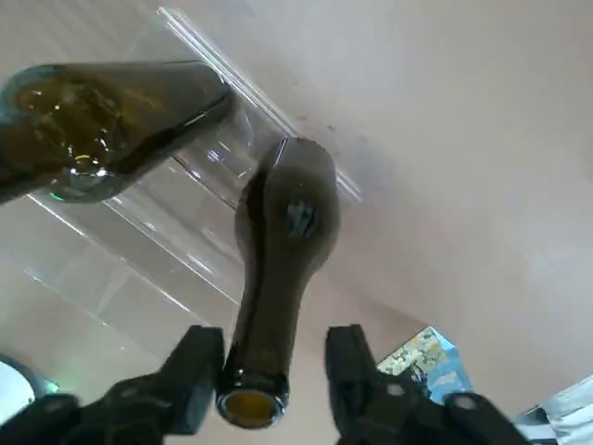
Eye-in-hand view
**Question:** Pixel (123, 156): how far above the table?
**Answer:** 9 inches.

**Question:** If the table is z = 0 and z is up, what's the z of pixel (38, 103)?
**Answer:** 10 inches.

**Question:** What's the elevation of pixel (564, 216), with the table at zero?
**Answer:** 0 inches.

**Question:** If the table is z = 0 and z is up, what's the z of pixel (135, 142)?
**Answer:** 9 inches.

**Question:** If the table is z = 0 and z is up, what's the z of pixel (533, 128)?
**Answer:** 0 inches.

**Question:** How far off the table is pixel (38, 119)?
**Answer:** 10 inches.

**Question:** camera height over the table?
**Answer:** 17 inches.

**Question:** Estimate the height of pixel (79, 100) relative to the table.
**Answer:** 10 inches.

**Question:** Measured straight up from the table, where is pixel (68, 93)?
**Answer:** 10 inches.

